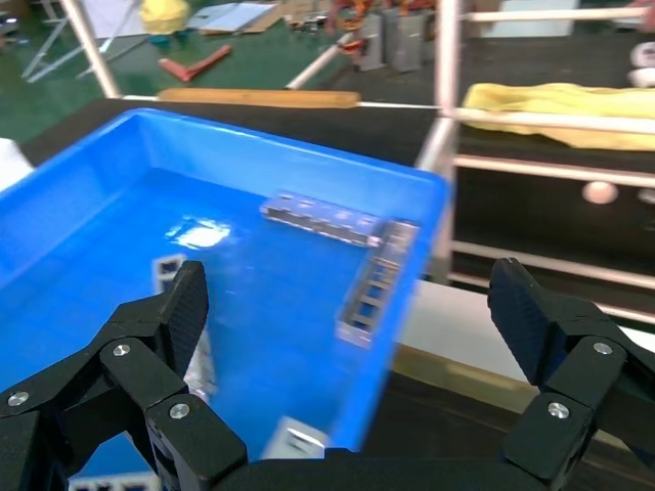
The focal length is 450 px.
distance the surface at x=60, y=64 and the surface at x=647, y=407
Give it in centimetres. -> 513.6 centimetres
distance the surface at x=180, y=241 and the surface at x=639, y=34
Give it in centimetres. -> 153.7 centimetres
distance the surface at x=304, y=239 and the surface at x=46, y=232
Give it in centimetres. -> 25.5 centimetres
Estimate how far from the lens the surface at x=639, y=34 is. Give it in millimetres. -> 1342 millimetres
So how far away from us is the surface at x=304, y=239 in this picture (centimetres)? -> 45.4 centimetres
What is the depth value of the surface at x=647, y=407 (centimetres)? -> 9.7 centimetres
